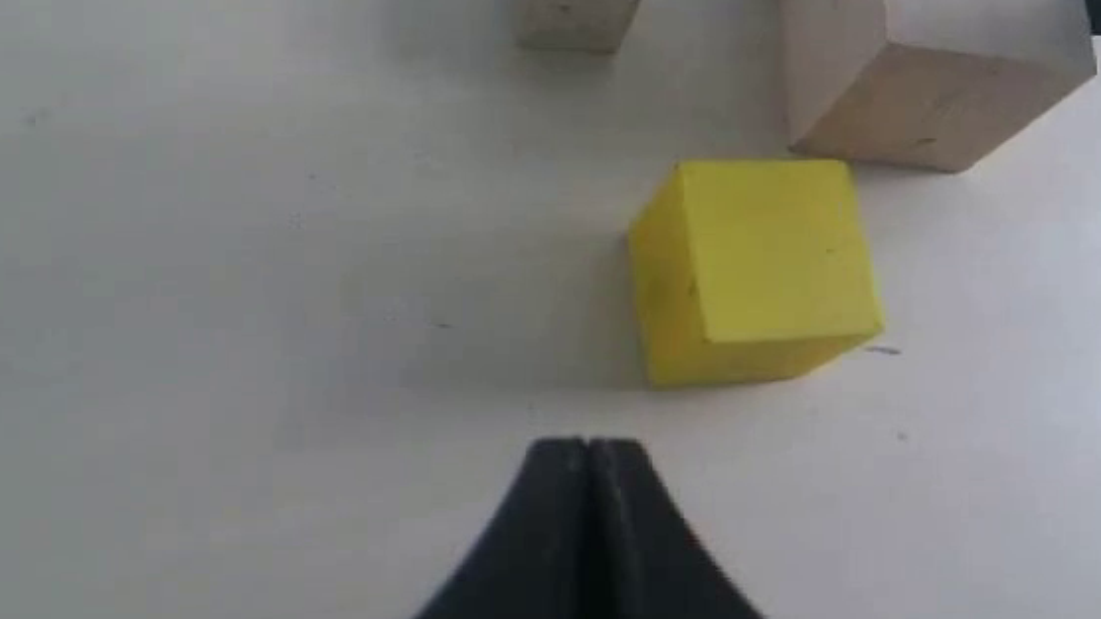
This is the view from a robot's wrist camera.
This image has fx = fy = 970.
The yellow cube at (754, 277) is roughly 3.2 inches across.
